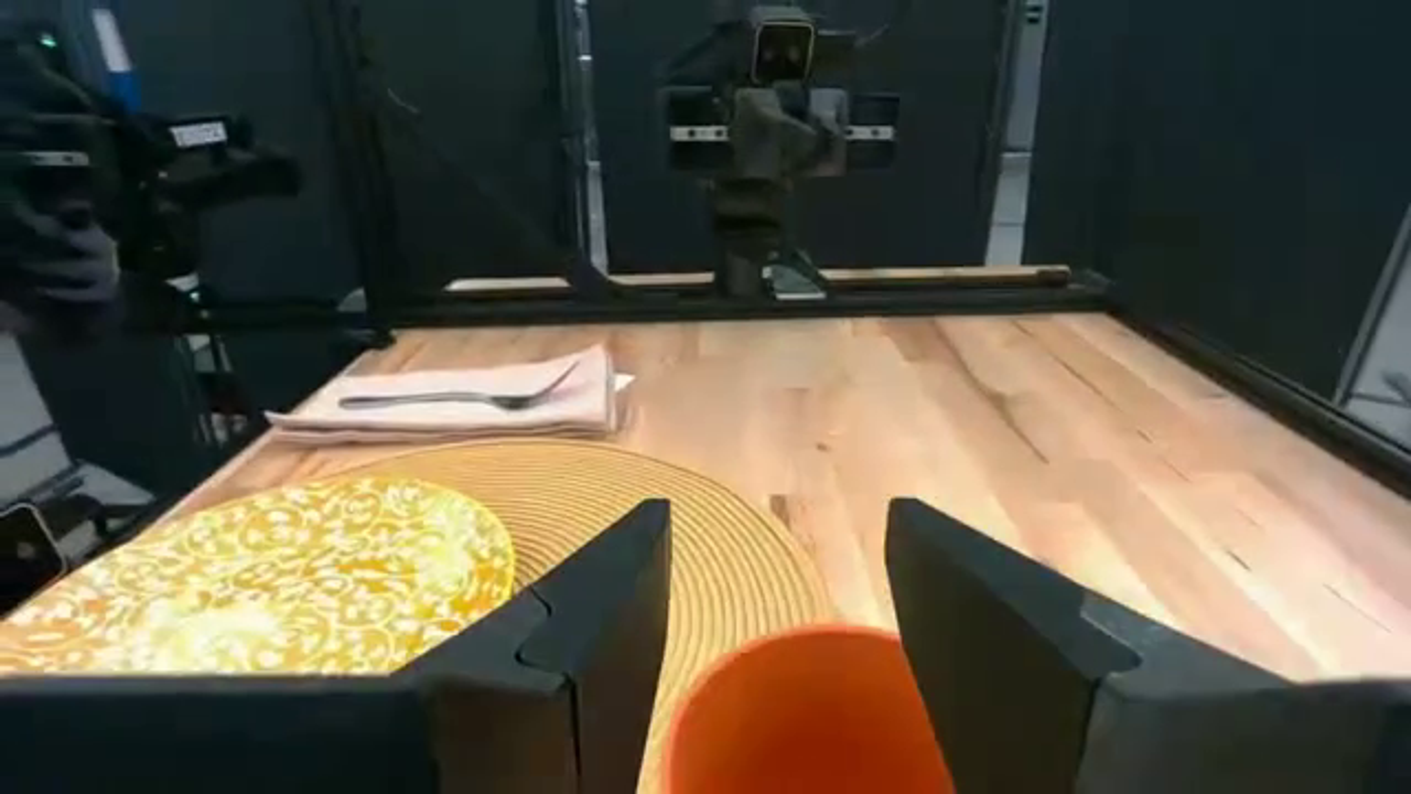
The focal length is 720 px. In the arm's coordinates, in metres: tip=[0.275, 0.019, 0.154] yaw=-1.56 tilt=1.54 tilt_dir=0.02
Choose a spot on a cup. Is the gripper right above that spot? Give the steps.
Cup: pixel (805, 711)
Where the gripper would land: below the picture
Gap right in the picture ≈ 0.012 m
Gap up in the picture ≈ 0.047 m
Picture right, in the arm's axes = (cos(yaw), sin(yaw)) = (cos(-1.56), sin(-1.56)) = (0.011, -1.000)
Picture up, in the arm's axes = (-sin(yaw), cos(yaw)) = (1.000, 0.011)
Move = gap right · picture right + gap up · picture up = 0.012 · (0.011, -1.000) + 0.047 · (1.000, 0.011) = (0.047, -0.011) m
New position = tip + move = (0.275, 0.019) + (0.047, -0.011) = (0.322, 0.008) m
Distance to move = √(0.047² + (-0.011)²) = 0.048 m
Lined up (within 0.02 m)? 0.048 ≥ 0.02, so no
